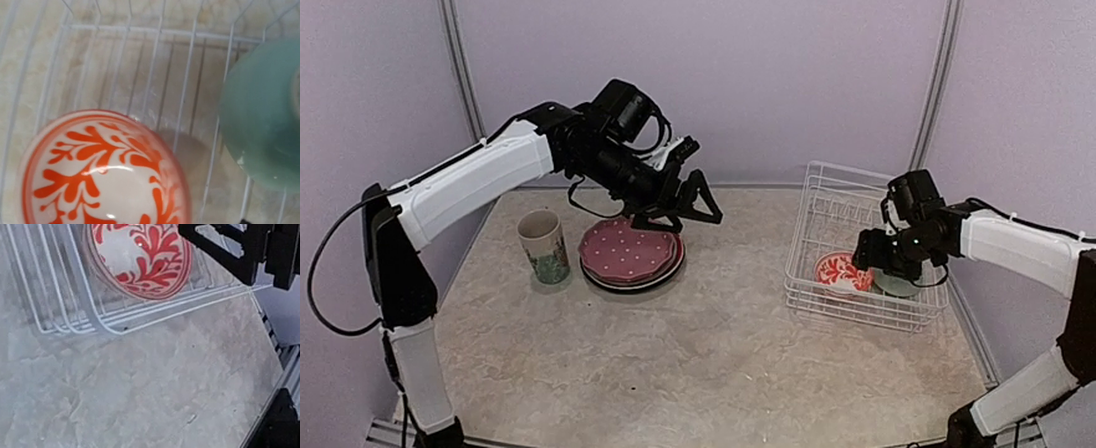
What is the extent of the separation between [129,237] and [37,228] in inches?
3.55

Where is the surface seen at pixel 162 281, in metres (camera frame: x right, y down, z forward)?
(0.012, -0.052, 0.387)

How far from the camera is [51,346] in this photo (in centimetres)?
37.0

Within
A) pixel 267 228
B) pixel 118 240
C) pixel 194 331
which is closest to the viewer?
pixel 267 228

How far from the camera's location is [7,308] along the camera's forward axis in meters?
0.345

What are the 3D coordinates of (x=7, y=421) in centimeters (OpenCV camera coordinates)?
(-11.9, 7.1, 32.3)

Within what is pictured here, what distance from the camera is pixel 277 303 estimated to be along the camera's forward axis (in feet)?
2.297

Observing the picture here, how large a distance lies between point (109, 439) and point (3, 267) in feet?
0.641

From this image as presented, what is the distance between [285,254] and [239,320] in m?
0.298

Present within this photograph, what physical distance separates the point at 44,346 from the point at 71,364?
32 mm

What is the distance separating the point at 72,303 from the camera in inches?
15.57

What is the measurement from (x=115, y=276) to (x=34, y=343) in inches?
3.80

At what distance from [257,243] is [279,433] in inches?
13.60

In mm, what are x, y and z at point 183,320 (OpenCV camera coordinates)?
(42, -20, 511)

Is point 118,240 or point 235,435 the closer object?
point 118,240

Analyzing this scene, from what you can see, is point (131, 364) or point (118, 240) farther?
point (131, 364)

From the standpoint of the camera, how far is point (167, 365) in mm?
475

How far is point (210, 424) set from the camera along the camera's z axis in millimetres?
513

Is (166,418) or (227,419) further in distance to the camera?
(227,419)

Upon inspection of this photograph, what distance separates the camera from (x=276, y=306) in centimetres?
70.7

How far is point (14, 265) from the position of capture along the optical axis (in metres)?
0.358

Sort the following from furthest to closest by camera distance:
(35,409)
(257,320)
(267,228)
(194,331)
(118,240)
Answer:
(257,320), (194,331), (118,240), (35,409), (267,228)

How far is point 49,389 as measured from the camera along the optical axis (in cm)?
35.9
